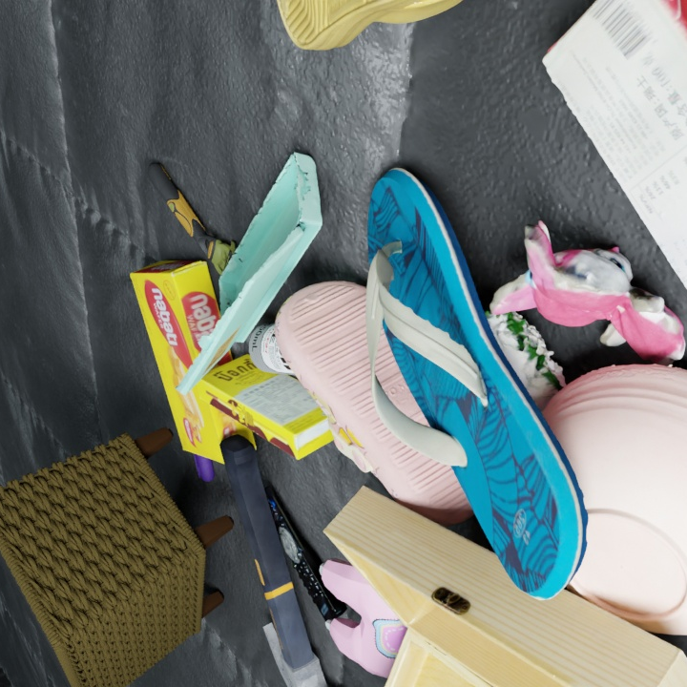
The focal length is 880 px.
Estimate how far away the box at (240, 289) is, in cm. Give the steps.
Edge pixels: (315, 162), (179, 393)
Real span across the view: about 21.0 cm
Span in pixels = sqrt((315 - 179)^2 + (393 - 162)^2) = 268 px
Depth = focal length * real span / span in pixels = 880 * 21.0 / 268 = 69.0 cm
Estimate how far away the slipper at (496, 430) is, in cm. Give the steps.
Edge pixels: (371, 193), (567, 585)
Real span across the view: about 25.5 cm
Span in pixels = sqrt((567 - 371)^2 + (585 - 193)^2) = 438 px
Depth = focal length * real span / span in pixels = 880 * 25.5 / 438 = 51.2 cm
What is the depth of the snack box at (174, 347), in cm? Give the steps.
Edge pixels: (166, 261), (220, 463)
Real span across the view: about 21.0 cm
Span in pixels = sqrt((220 - 166)^2 + (463 - 261)^2) = 209 px
Depth = focal length * real span / span in pixels = 880 * 21.0 / 209 = 88.4 cm
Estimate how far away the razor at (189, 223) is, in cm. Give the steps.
Edge pixels: (152, 162), (228, 262)
Real span across the view: about 11.7 cm
Span in pixels = sqrt((228 - 152)^2 + (262 - 162)^2) = 126 px
Depth = focal length * real span / span in pixels = 880 * 11.7 / 126 = 81.7 cm
